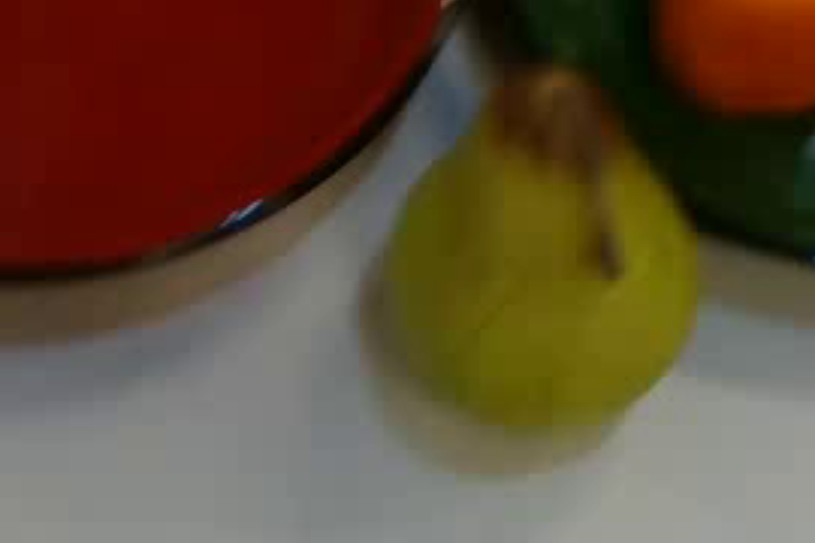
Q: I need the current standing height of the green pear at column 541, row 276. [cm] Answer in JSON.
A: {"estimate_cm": 9.0}
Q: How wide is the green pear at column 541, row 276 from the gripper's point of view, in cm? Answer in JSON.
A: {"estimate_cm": 7.4}
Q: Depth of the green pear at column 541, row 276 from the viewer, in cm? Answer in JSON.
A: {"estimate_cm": 41.6}
